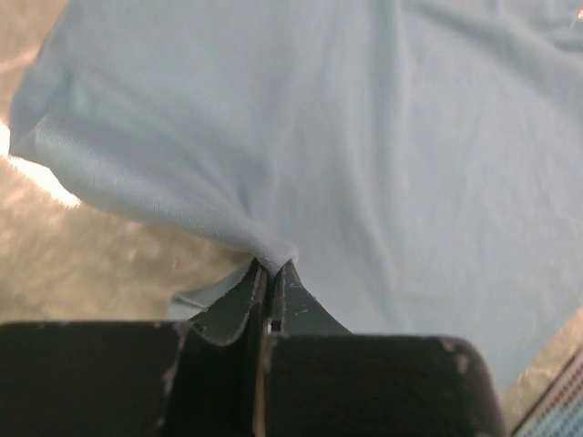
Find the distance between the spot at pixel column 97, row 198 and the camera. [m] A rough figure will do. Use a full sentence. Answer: The spot at pixel column 97, row 198 lies at roughly 0.27m from the camera.
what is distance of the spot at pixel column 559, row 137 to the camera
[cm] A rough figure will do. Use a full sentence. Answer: From the lens, the spot at pixel column 559, row 137 is about 43cm away.
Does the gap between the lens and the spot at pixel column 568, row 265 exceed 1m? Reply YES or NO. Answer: NO
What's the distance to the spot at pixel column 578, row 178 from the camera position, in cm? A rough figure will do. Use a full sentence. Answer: From the viewpoint of this photo, the spot at pixel column 578, row 178 is 46cm away.
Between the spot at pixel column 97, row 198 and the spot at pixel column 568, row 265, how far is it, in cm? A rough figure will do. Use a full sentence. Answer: Between the spot at pixel column 568, row 265 and the spot at pixel column 97, row 198, the distance is 59cm.
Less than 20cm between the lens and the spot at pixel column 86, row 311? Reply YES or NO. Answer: NO
